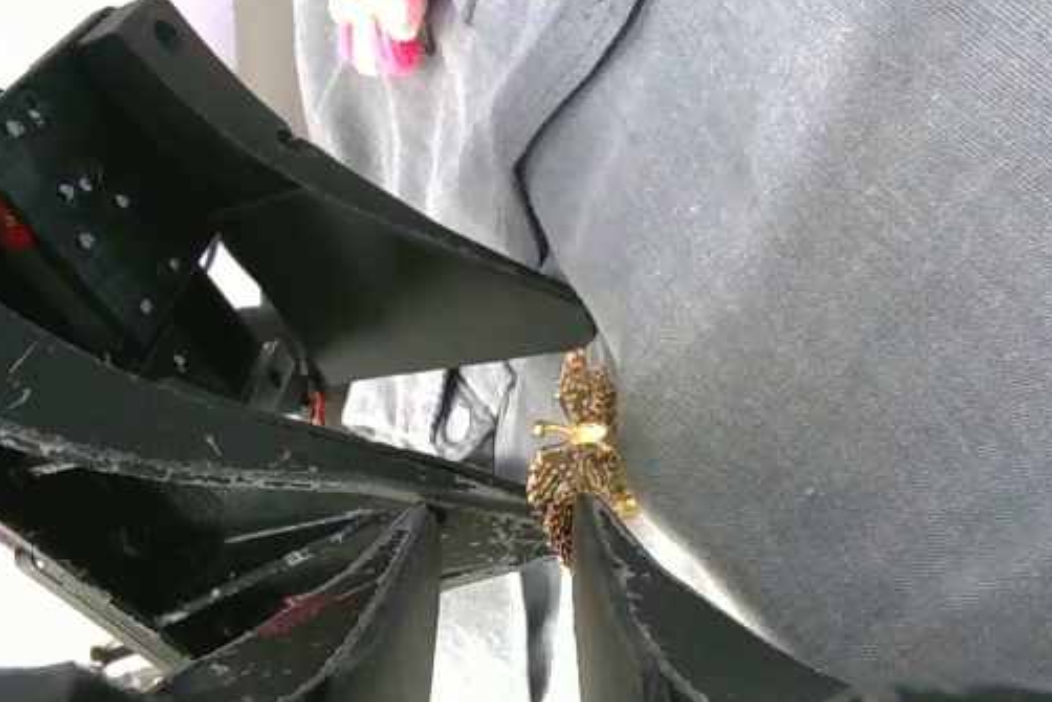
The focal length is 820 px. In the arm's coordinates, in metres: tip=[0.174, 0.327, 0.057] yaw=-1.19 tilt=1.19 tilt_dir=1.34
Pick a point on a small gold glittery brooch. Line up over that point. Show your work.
Small gold glittery brooch: at (579, 466)
Spot straight below the gripper: (657, 479)
Error right in the image ~ -0.001 m
Error up in the image ~ 0.006 m
Image right, in the arm's axes = (cos(yaw), sin(yaw)) = (cos(-1.19), sin(-1.19)) = (0.372, -0.928)
Image up, in the arm's axes = (-sin(yaw), cos(yaw)) = (0.928, 0.372)
Move = error right * image right + error up * image up = -0.001 * (0.372, -0.928) + 0.006 * (0.928, 0.372) = (0.005, 0.003) m
New position = tip + move = (0.174, 0.327) + (0.005, 0.003) = (0.179, 0.330) m
Distance to move = sqrt(0.005**2 + 0.003**2) = 0.006 m
Lined up already (within 0.02 m)? 0.006 < 0.02, so yes
